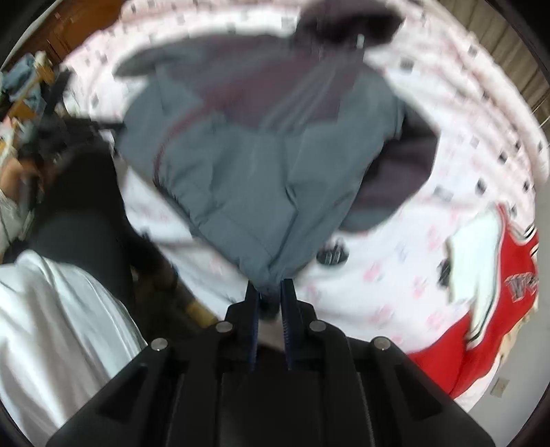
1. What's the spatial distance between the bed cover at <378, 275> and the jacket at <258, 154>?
approx 17.2 centimetres
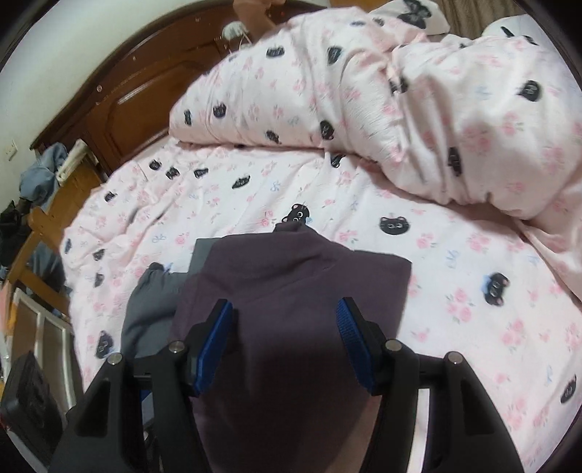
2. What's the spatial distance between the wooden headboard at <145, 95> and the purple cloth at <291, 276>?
approx 103.2 centimetres
